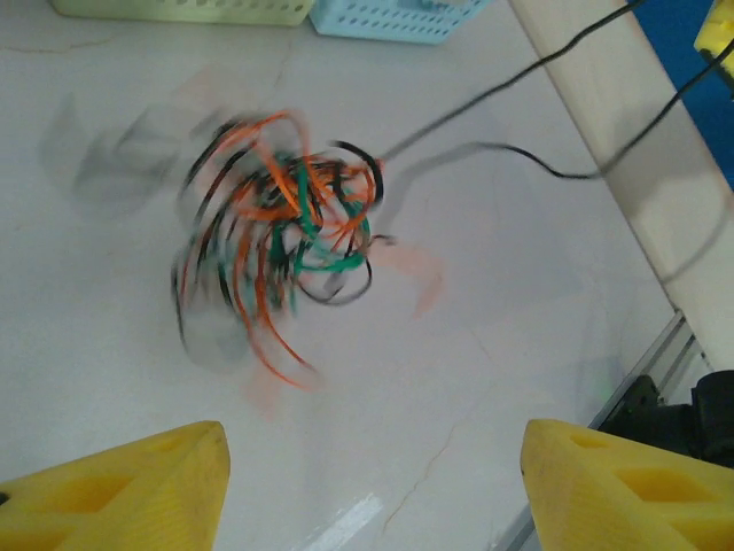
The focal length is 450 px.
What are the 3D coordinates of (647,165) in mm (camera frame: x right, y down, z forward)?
(415, -162, 663)

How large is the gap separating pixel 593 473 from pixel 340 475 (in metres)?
0.233

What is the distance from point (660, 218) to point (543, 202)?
0.259 metres

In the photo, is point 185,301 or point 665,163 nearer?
point 185,301

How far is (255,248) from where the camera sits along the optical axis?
0.972ft

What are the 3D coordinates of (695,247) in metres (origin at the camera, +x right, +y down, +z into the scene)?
(0.476, -0.040, 0.648)

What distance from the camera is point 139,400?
8.96 inches

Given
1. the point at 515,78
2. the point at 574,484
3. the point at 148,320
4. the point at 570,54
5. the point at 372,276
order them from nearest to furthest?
the point at 574,484 < the point at 148,320 < the point at 372,276 < the point at 515,78 < the point at 570,54

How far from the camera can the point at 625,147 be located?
0.677 m

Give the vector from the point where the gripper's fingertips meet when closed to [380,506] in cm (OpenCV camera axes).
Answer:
(0.6, 11.2, 19.0)

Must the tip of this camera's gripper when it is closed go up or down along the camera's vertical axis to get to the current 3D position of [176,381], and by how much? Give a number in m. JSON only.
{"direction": "down", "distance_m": 0.022}

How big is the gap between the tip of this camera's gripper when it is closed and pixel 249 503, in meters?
0.183

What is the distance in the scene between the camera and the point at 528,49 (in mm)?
689

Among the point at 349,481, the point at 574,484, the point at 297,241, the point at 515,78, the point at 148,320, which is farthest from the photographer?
the point at 515,78

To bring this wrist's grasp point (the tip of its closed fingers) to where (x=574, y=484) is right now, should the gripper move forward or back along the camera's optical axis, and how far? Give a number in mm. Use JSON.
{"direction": "back", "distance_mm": 22}

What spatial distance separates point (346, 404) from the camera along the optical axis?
296mm

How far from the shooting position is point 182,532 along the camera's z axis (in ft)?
0.244

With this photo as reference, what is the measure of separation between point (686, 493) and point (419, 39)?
0.515 meters

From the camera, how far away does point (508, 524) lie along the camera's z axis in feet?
1.111

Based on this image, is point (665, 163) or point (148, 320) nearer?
point (148, 320)

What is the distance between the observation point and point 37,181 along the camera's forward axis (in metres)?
0.235

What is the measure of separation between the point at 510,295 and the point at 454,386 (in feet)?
0.427

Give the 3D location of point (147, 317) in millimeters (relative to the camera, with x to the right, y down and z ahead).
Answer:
(-120, 23, 244)

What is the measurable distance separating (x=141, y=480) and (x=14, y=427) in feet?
0.588

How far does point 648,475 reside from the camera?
0.072 m

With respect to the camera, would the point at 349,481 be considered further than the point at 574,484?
Yes

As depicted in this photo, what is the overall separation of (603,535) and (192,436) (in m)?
0.069
